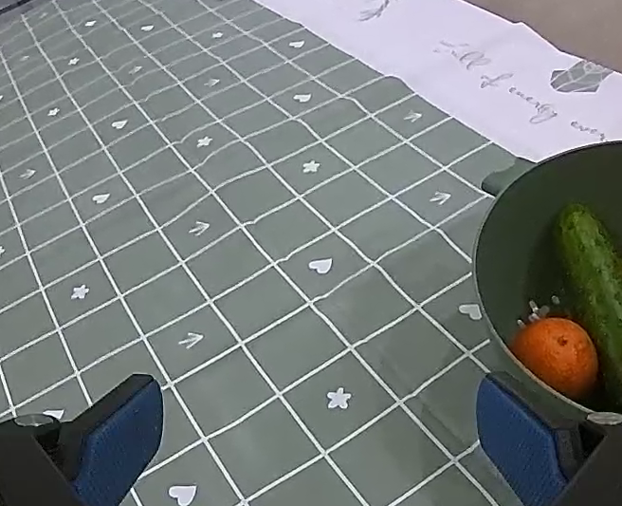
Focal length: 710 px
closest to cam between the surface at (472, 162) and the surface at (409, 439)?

The surface at (409, 439)

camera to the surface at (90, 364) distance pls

44 cm

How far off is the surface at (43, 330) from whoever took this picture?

47 cm

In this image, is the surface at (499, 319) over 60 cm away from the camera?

No

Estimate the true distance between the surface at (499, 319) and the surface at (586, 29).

42 cm

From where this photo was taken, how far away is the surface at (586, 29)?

63 cm

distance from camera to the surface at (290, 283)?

46 cm

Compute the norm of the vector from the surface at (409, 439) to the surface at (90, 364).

21 cm

